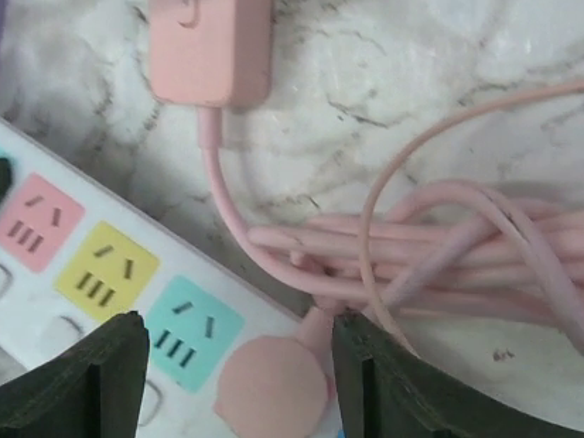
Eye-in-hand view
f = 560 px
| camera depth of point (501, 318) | 18.1cm |
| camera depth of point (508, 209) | 15.9cm |
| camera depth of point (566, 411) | 18.8cm |
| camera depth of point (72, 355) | 10.5cm |
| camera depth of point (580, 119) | 17.4cm |
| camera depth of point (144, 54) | 26.3cm |
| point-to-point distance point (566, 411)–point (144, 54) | 22.9cm |
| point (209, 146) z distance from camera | 23.2cm |
